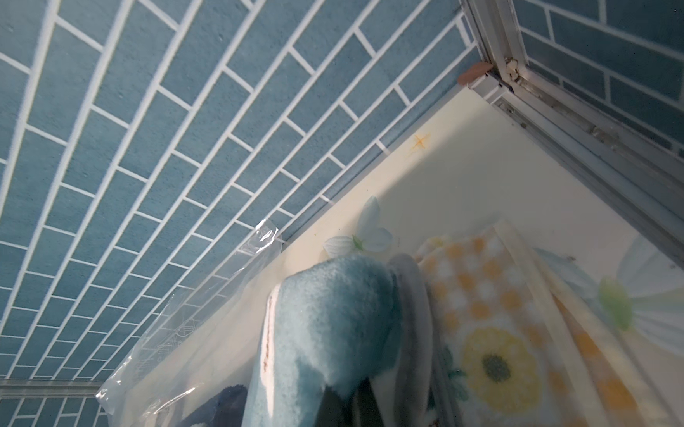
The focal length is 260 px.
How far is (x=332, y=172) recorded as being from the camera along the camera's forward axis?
0.416 m

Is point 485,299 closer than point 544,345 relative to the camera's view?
No

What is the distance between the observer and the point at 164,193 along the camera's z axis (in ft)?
1.233

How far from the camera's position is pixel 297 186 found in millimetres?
419

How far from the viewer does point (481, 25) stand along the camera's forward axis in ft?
0.992

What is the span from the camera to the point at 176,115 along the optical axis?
0.311 meters

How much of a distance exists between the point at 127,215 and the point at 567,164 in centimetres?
54.3

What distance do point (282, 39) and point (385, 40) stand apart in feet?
0.382

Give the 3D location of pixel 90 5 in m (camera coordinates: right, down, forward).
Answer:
(-0.222, -0.171, 0.237)

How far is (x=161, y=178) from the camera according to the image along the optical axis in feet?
1.177

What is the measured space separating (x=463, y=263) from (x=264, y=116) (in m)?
0.277

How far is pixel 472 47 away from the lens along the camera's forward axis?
0.338 m

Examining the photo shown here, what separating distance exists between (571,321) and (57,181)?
0.552 metres

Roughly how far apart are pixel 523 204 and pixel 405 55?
210 millimetres

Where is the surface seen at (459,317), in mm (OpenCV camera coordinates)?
(94, 78, 207)

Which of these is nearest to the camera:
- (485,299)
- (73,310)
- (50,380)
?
(485,299)

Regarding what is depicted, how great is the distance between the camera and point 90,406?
2.343ft

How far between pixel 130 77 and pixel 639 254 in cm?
46.0

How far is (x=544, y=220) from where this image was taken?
21.9 centimetres

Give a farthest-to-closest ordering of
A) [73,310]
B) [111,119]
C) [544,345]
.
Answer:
[73,310] > [111,119] > [544,345]

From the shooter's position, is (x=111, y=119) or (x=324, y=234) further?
(x=324, y=234)

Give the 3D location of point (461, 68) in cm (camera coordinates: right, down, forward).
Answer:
(15.7, -17.7, 35.3)

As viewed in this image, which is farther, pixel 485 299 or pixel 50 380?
pixel 50 380
